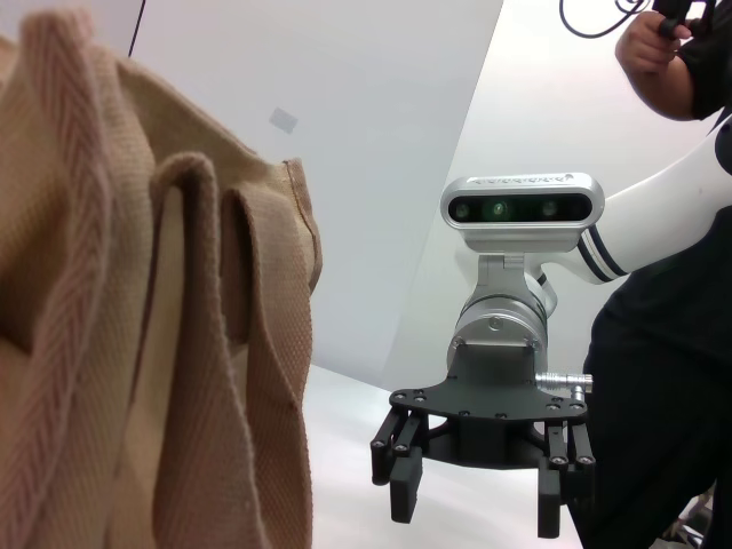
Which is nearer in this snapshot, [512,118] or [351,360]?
[351,360]

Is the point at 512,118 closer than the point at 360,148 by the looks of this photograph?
No

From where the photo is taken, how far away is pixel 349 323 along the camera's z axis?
86.9cm

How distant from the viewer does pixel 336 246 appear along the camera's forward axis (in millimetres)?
854

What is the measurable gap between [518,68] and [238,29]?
0.85 meters

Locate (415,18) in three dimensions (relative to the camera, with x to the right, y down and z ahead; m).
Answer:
(0.066, -0.300, 0.812)

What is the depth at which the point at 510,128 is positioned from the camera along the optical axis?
151.6 centimetres

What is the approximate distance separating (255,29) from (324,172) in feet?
0.59

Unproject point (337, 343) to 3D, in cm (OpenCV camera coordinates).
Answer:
(-2.6, 8.3, 87.1)

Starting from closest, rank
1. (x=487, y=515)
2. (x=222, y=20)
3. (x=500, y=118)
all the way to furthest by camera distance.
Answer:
(x=487, y=515) < (x=222, y=20) < (x=500, y=118)

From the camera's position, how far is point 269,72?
0.82 meters

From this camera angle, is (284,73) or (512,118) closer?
(284,73)

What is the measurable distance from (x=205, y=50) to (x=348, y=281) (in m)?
0.32

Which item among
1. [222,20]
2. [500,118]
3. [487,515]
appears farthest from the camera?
[500,118]

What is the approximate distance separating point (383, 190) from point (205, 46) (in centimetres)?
26.6

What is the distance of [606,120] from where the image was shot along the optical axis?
4.971 ft

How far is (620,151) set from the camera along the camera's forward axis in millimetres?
1525

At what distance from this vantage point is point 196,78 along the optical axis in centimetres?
81.5

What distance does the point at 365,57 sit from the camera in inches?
32.21

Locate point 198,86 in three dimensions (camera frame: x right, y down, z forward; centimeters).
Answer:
(-18.6, -22.3, 81.6)

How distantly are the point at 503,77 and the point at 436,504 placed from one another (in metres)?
1.18

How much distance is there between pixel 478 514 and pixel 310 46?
55.4 centimetres

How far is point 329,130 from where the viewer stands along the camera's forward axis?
0.83m
